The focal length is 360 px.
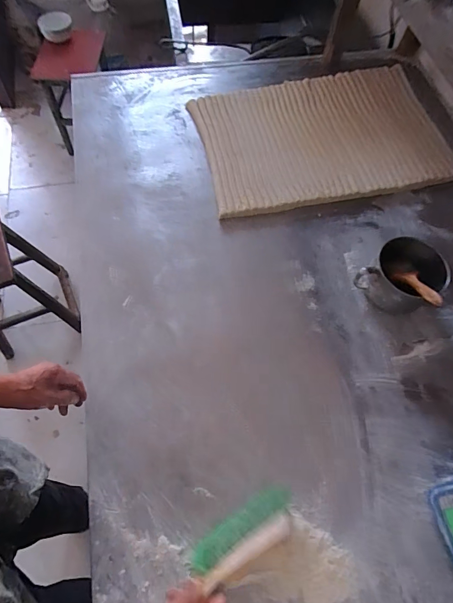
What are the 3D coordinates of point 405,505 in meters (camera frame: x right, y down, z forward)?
(0.305, 0.348, 0.624)

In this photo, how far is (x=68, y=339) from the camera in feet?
4.876

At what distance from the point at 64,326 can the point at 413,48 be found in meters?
1.649

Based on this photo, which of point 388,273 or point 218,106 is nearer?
point 388,273

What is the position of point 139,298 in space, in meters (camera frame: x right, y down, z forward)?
(-0.183, -0.006, 0.753)

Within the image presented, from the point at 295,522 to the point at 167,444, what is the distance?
245 millimetres

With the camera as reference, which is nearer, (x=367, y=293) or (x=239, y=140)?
(x=367, y=293)

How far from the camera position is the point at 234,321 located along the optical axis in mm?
759

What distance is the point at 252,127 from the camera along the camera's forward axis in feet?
3.294

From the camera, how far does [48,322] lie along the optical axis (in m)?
1.462

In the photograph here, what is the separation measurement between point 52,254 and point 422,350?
1565 mm

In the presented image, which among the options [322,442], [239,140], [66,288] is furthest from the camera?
[66,288]

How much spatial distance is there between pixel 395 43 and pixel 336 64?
0.206 meters

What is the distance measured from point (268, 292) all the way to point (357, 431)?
1.051 feet

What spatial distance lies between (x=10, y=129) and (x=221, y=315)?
2224mm

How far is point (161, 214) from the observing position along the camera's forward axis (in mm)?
853

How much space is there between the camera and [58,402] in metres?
0.535

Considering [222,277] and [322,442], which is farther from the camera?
[222,277]

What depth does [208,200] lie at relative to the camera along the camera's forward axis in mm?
874

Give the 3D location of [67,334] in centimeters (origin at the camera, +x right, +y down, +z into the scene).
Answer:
(-66.2, 13.8, 147.8)

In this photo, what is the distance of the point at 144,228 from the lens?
2.715 ft

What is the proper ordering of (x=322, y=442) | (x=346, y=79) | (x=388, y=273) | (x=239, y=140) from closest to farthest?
(x=322, y=442) < (x=388, y=273) < (x=239, y=140) < (x=346, y=79)

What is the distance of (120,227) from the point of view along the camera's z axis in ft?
2.789
